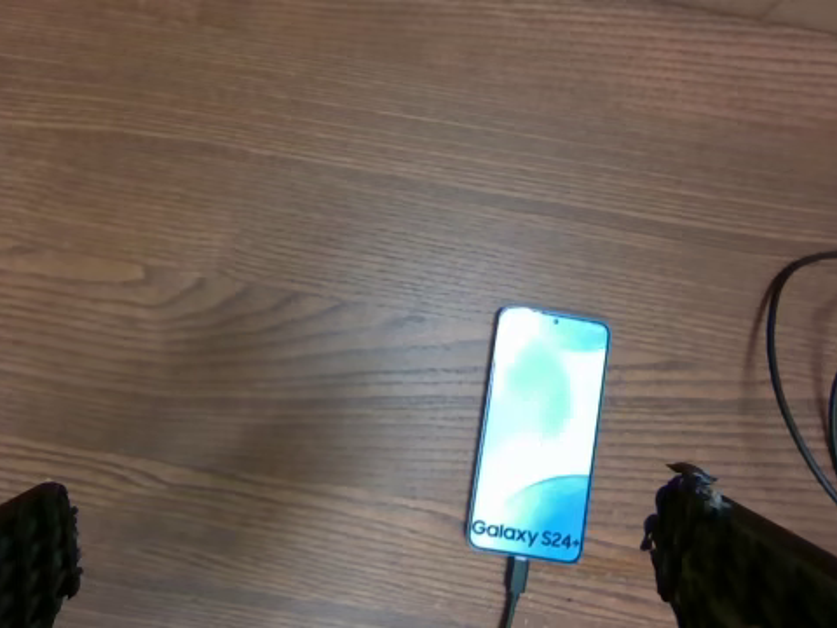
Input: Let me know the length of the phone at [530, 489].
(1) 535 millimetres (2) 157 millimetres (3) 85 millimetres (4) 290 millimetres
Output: (2) 157 millimetres
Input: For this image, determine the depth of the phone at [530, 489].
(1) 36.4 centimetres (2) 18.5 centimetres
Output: (1) 36.4 centimetres
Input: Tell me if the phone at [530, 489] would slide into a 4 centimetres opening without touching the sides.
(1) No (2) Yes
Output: (1) No
